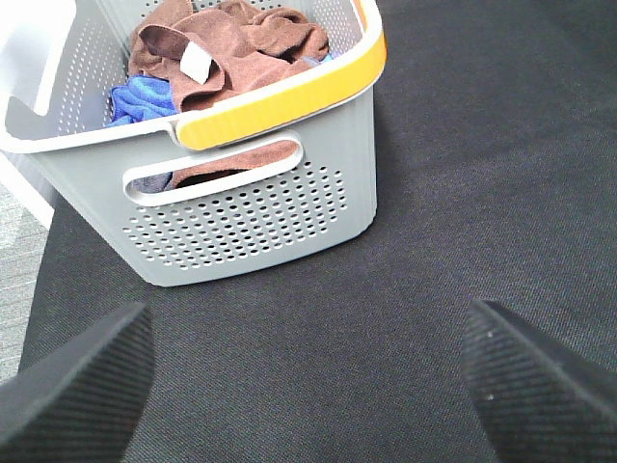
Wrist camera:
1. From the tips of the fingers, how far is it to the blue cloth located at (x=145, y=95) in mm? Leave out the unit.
430
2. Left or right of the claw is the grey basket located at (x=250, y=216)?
left
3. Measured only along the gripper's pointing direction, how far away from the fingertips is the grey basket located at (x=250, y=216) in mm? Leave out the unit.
242
